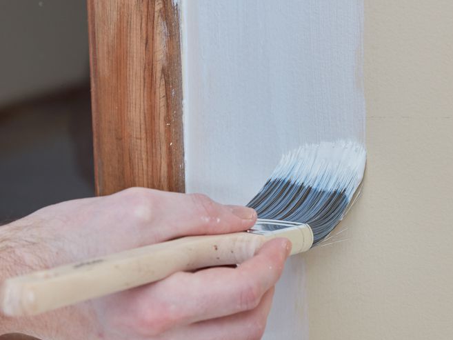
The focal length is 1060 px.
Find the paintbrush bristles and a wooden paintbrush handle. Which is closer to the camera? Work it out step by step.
Paintbrush bristles: at (313, 186), depth ≈ 69.1 cm
Wooden paintbrush handle: at (132, 268), depth ≈ 56.3 cm
Comparison: 56.3 < 69.1
Answer: wooden paintbrush handle
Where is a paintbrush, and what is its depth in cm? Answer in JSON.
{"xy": [278, 214], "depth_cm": 68.6}
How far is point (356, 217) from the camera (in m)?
0.698
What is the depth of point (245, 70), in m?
0.713
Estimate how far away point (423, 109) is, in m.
0.661
